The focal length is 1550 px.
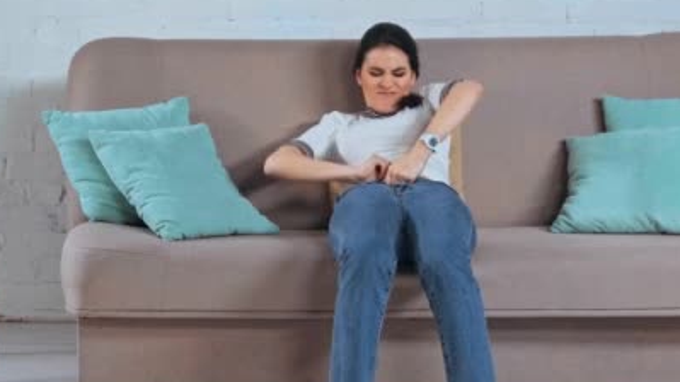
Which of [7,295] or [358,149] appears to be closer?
[358,149]

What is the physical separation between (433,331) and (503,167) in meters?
0.69

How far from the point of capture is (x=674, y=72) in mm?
4578

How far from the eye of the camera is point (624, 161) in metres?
4.27

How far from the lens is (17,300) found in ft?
17.1

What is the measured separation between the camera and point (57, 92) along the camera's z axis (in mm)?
5139

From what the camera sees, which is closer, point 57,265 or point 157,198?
point 157,198

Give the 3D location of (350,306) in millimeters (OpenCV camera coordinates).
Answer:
(24, 266, 3589)

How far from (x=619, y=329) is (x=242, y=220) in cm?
103

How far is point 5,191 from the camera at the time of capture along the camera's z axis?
204 inches

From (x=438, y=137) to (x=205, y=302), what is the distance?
0.74m

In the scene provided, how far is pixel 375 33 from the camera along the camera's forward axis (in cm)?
417

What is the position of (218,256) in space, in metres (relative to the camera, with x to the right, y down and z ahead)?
(-0.30, 0.16, 3.88)

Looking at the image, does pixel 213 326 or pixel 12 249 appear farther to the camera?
pixel 12 249

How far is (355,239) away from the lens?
3.67 meters

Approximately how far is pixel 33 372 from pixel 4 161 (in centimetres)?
97

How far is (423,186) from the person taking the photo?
391 cm

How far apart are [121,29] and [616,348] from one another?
203cm

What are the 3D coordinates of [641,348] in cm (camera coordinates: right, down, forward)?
(79, 41, 405)

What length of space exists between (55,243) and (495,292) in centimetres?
187

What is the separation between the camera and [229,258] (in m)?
3.88
